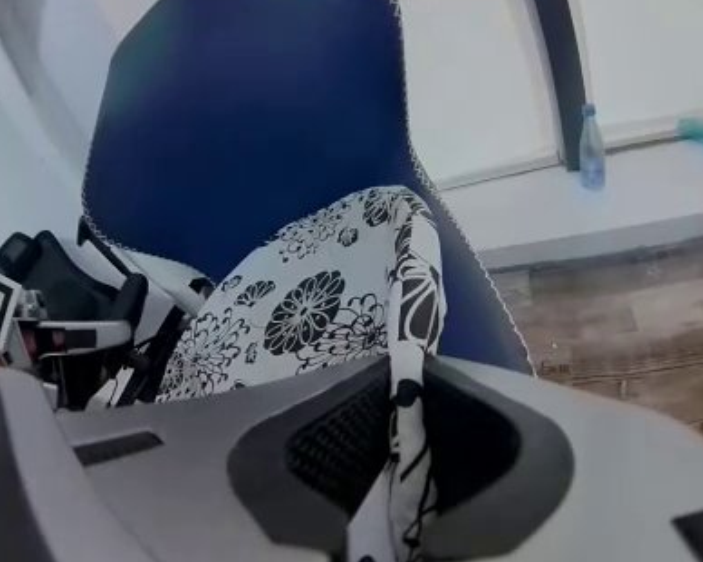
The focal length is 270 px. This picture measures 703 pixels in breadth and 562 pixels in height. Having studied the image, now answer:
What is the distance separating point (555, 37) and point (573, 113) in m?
0.210

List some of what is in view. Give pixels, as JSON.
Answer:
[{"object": "cushion", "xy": [307, 278]}]

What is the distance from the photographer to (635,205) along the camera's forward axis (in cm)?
41.5

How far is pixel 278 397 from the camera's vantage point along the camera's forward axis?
87 mm

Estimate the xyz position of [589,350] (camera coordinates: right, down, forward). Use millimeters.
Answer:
(516, 188, 480)

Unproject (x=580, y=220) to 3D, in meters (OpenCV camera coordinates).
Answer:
(0.547, -0.123, 0.503)

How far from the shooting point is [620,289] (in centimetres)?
47.2

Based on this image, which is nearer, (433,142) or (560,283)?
(560,283)

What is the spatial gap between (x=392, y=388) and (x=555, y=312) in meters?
0.659

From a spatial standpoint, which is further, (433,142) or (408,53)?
(433,142)

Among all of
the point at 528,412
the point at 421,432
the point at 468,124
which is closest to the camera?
the point at 528,412

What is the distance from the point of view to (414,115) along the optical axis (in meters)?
0.714

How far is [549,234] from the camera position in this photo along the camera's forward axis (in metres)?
0.542

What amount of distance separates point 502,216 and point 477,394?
72.0 centimetres

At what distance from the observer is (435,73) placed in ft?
1.911

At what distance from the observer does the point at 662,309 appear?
0.391m

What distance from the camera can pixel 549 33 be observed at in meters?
0.339

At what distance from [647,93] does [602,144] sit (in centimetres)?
25.8
